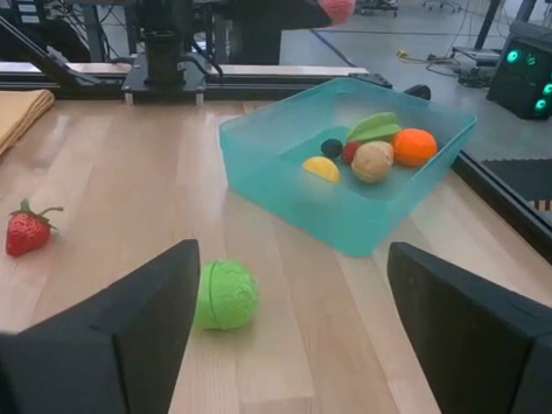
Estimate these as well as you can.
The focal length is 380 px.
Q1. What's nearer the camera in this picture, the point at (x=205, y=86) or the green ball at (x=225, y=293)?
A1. the green ball at (x=225, y=293)

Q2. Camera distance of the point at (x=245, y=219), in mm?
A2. roughly 369 millimeters

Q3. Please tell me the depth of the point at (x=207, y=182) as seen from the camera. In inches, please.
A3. roughly 16.3 inches

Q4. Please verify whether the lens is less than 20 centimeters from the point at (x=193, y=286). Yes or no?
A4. yes

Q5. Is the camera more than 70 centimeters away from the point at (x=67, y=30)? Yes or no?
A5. yes

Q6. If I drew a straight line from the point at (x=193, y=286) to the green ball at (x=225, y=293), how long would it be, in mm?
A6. roughly 158 millimeters

